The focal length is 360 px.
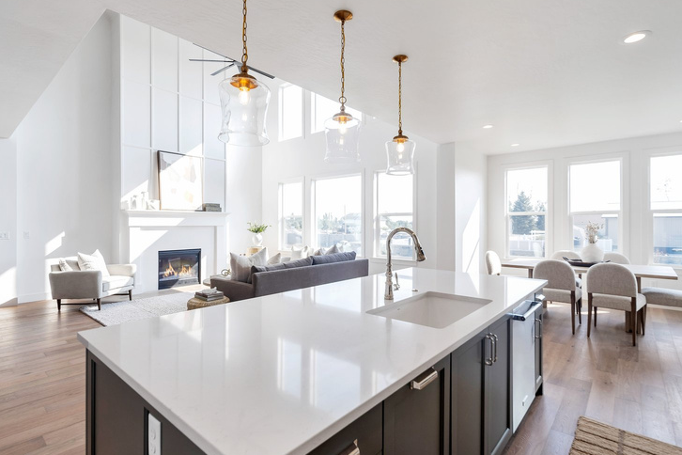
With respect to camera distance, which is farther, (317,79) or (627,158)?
(627,158)

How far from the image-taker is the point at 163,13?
2.15 metres

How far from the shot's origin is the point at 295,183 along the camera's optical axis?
27.8 feet

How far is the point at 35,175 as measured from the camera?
5.85 metres

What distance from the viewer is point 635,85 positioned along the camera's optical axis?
333 centimetres

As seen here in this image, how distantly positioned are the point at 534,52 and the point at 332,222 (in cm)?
547

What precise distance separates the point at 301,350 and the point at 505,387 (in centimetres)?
128

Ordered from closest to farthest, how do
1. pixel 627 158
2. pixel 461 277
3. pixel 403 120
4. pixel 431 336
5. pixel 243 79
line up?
pixel 431 336
pixel 243 79
pixel 461 277
pixel 403 120
pixel 627 158

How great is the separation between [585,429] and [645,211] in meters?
4.59

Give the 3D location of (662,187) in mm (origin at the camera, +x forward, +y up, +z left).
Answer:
(5330, 584, -4691)

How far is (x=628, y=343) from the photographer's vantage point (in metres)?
3.88

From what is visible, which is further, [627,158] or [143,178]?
[143,178]

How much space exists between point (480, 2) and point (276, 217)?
7086 millimetres

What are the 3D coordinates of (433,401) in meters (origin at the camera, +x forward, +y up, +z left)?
(1.22, -0.58, -0.31)

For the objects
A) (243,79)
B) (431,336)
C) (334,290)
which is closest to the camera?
(431,336)

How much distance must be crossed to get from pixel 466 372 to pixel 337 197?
6.41 meters

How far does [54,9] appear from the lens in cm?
213

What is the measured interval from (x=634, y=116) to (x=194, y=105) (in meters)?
7.28

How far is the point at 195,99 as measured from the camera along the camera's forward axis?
7.41 m

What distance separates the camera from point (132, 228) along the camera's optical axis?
645 cm

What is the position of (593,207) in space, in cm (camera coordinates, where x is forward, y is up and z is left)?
(584, 33, -403)

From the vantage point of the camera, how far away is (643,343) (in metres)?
3.90

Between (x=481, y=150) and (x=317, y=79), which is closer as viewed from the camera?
(x=317, y=79)
